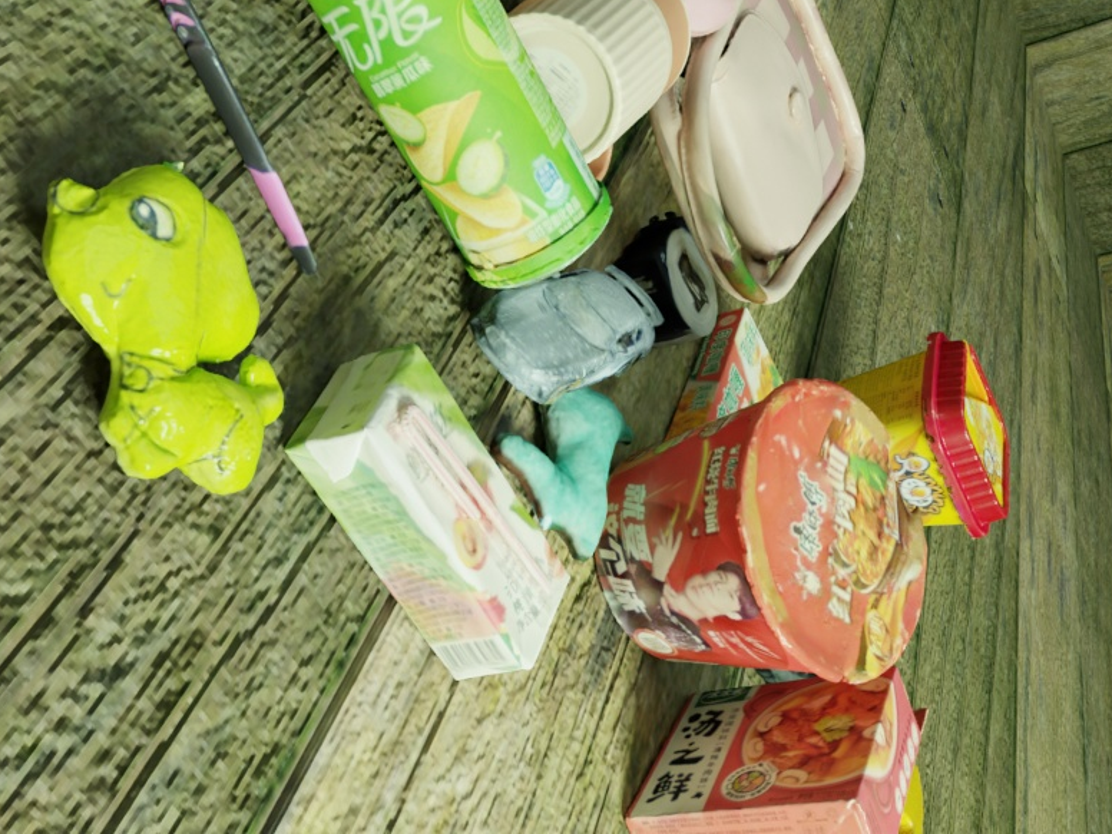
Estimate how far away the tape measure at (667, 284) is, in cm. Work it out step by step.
Edge pixels: (647, 223), (706, 336)
True size ≈ 7.2 cm
Size in the image = sqrt((706 - 647)^2 + (336 - 223)^2) = 127 px
Focal length ≈ 1310 px
Distance = focal length * true size / size in the image = 1310 * 7.2 / 127 = 74.3 cm
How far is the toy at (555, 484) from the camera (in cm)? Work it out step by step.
Edge pixels: (502, 434), (587, 559)
True size ≈ 6.9 cm
Size in the image = sqrt((587 - 502)^2 + (559 - 434)^2) = 151 px
Distance = focal length * true size / size in the image = 1310 * 6.9 / 151 = 59.9 cm
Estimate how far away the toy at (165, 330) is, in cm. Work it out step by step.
Edge pixels: (116, 176), (221, 495)
True size ≈ 10.4 cm
Size in the image = sqrt((221 - 116)^2 + (495 - 176)^2) = 336 px
Distance = focal length * true size / size in the image = 1310 * 10.4 / 336 = 40.5 cm
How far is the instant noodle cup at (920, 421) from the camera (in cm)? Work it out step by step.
Edge pixels: (896, 360), (987, 533)
True size ≈ 13.4 cm
Size in the image = sqrt((987 - 896)^2 + (533 - 360)^2) = 195 px
Distance = focal length * true size / size in the image = 1310 * 13.4 / 195 = 90.0 cm
